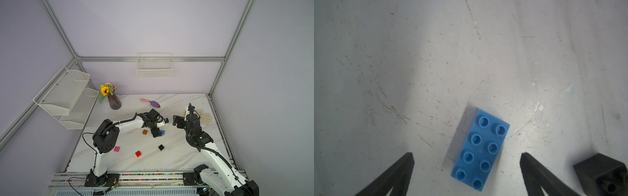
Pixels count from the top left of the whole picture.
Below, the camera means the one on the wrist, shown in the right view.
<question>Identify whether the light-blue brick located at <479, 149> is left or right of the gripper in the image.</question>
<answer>To bring the tool in line with the light-blue brick located at <479, 149>, nudge it right.</answer>
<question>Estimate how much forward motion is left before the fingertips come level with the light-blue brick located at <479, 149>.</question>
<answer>Only counting the approach direction, the light-blue brick located at <479, 149> is forward of the fingertip plane by 0.9 cm.</answer>
